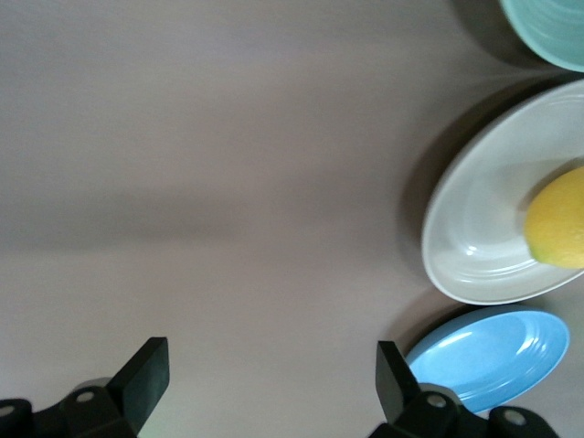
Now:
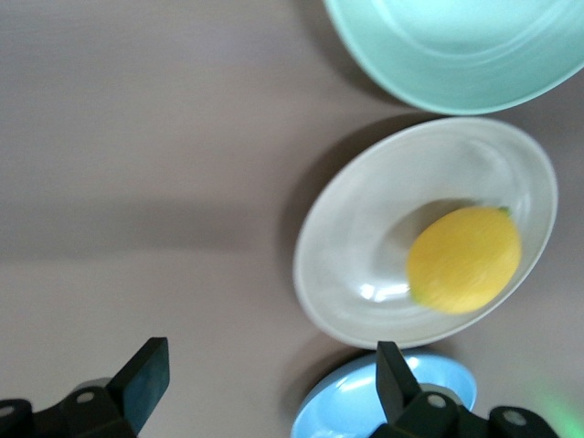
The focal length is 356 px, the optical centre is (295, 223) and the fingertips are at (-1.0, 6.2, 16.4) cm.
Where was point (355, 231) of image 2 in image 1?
[473, 195]
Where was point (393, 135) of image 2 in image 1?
[533, 99]
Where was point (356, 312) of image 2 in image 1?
[466, 271]
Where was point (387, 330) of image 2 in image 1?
[492, 287]
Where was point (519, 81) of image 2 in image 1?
out of view
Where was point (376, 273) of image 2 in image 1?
[487, 234]
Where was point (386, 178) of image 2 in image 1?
[512, 142]
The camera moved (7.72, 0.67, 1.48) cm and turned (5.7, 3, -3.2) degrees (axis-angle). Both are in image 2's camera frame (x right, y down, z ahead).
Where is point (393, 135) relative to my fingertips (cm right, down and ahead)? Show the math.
Match in image 1: (533, 99)
Lens distortion: small
With the camera's turn undone = (533, 99) rotated by (-5.7, -3, 3.2) degrees = (506, 153)
Disparity in x = 506 − 393 = 113 px
Pixels from centre = 506 − 295 = 211 px
Depth = (focal length × move right − pixels from centre × move ahead) / disparity = (356 × 7.72 − 211 × 1.48) / 113 = (2748.32 − 312.28) / 113 = 2436.04 / 113 = 21.6 cm
Right of the camera = (x − centre x) × depth / focal length = (393 − 295) × 21.6 / 356 = 5.9 cm
Down from the camera = (y − centre y) × depth / focal length = (135 − 223) × 21.6 / 356 = -5.3 cm
Offset = (right, down, depth) − fingertips = (5.9, -5.3, 21.6) − (-1.0, 6.2, 16.4) = (6.9, -11.5, 5.2) cm
Would closing now pinch that exact spot? no
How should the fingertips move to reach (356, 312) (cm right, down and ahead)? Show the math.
Match in image 1: (466, 271)
Lens distortion: small
With the camera's turn undone = (466, 271) rotated by (-5.7, -3, 3.2) degrees = (443, 315)
Disparity in x = 443 − 356 = 87 px
Pixels from centre = 443 − 295 = 148 px
Depth = (focal length × move right − pixels from centre × move ahead) / disparity = (356 × 7.72 − 148 × 1.48) / 87 = (2748.32 − 219.04) / 87 = 2529.28 / 87 = 29.1 cm
Right of the camera = (x − centre x) × depth / focal length = (356 − 295) × 29.1 / 356 = 5.0 cm
Down from the camera = (y − centre y) × depth / focal length = (312 − 223) × 29.1 / 356 = 7.3 cm
Offset = (right, down, depth) − fingertips = (5.0, 7.3, 29.1) − (-1.0, 6.2, 16.4) = (6.0, 1.1, 12.7) cm
Would closing now pinch that exact spot? no
